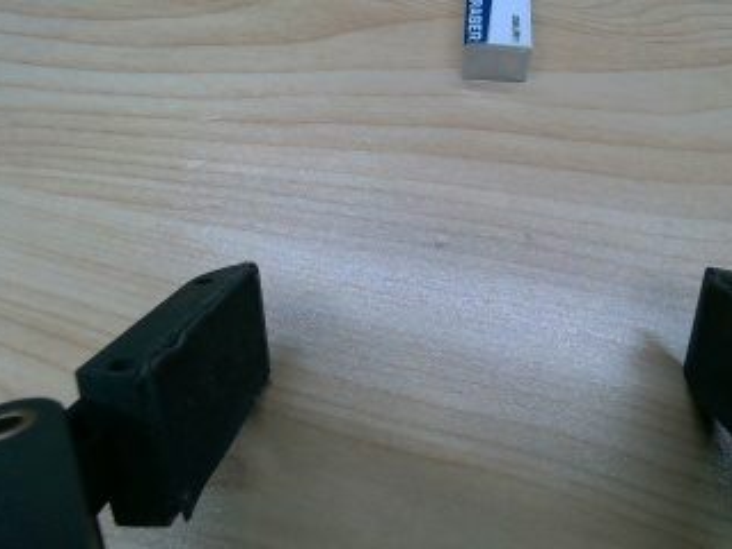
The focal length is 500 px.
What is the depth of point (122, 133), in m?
0.13
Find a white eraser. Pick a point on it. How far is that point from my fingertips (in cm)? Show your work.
Where the fingertips would meet: pixel (473, 303), depth: about 11.2 cm
White eraser: pixel (497, 51), depth: about 12.7 cm
Ahead = object depth - fingertip depth = 12.7 - 11.2 = 1.5 cm
Right of the fingertips: about 0.7 cm
Down from the fingertips: about -6.3 cm
Distance = sqrt(ahead^2 + right^2 + down^2) = sqrt(1.5^2 + 0.7^2 + (-6.3)^2) = 6.5 cm
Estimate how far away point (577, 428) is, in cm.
9.4
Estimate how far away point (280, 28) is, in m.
0.14
